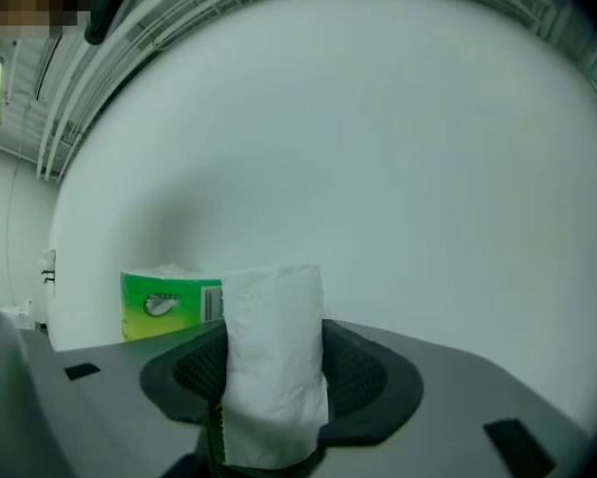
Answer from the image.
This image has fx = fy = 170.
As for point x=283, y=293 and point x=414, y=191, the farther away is point x=414, y=191.
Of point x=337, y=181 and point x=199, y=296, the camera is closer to point x=199, y=296.
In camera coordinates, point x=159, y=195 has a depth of 201 millimetres.
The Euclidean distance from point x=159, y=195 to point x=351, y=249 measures 270 millimetres.
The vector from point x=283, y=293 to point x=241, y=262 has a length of 92 millimetres.
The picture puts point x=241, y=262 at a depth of 155 millimetres.
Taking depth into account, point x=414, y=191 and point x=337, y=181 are 70 millimetres apart.
